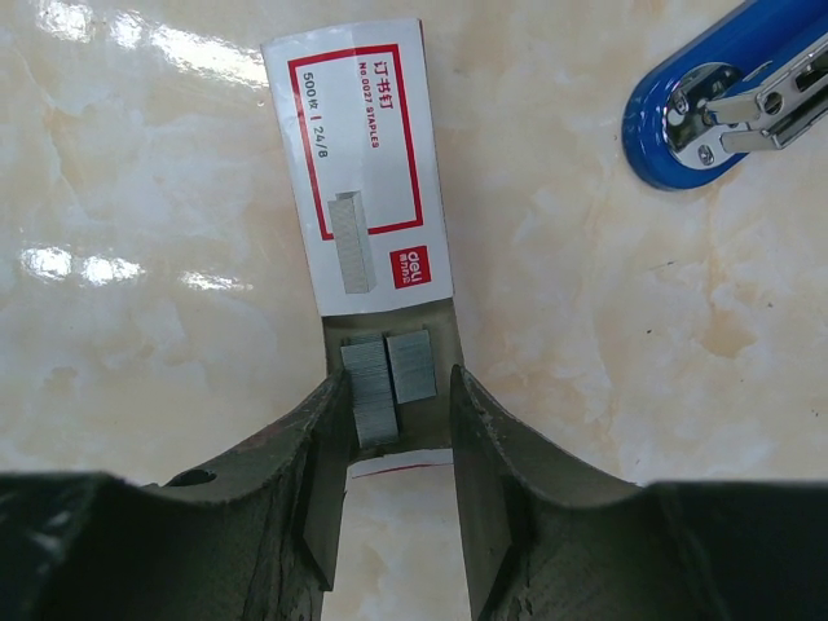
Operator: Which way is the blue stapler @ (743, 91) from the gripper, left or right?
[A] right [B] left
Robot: [A] right
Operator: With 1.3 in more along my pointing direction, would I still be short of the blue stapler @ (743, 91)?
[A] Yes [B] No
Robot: [A] Yes
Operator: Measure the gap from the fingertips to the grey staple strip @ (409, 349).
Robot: 11 mm.
